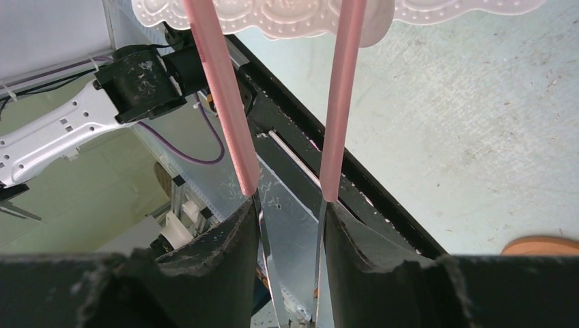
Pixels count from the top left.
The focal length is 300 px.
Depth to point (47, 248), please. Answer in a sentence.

The camera sees point (47, 248) at a depth of 59.3 in.

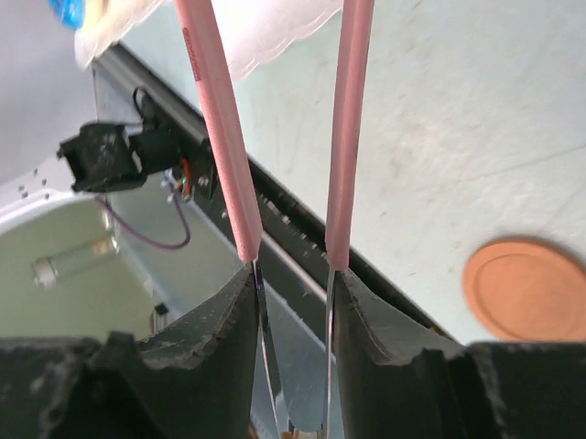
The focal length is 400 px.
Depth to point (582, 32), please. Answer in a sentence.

The camera sees point (582, 32) at a depth of 8.3 in.

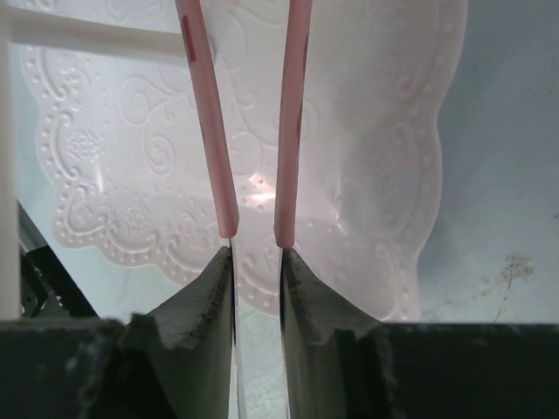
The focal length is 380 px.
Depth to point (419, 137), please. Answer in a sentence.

The camera sees point (419, 137) at a depth of 6.2 in.

